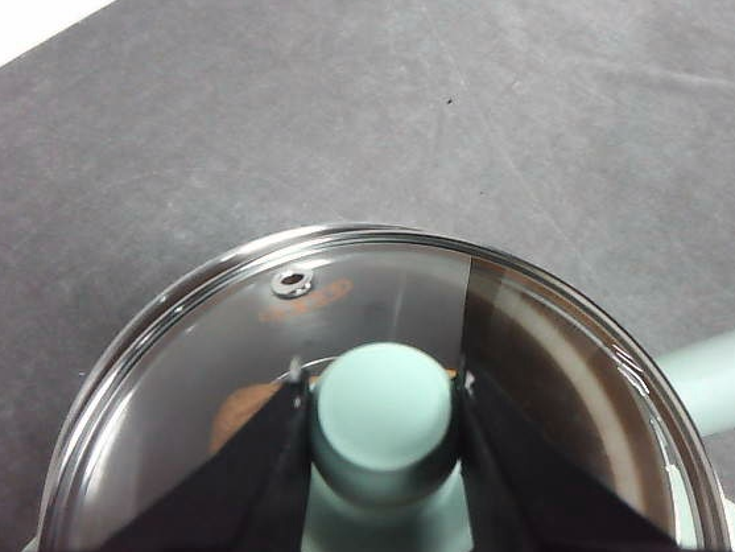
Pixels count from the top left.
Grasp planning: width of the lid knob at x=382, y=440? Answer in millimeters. 25 mm
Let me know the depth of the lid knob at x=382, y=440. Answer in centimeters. 10.5 cm
